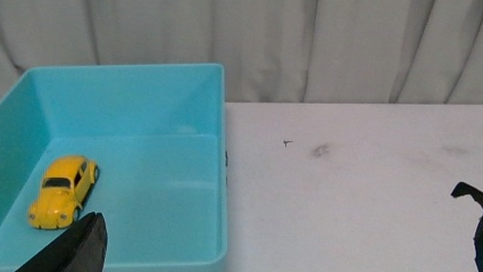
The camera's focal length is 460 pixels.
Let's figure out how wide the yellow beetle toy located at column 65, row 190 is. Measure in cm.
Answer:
Best guess: 5cm.
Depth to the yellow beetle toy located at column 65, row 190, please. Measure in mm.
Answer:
About 448mm from the camera.
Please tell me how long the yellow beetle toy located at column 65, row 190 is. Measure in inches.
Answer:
close to 3in
